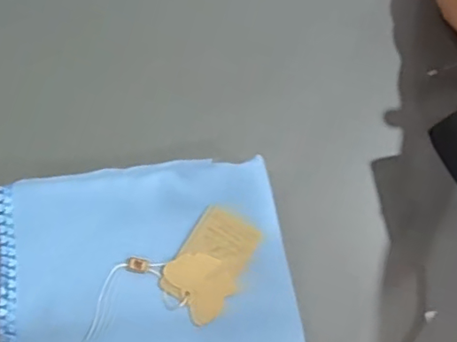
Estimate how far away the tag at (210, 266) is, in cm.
34.6
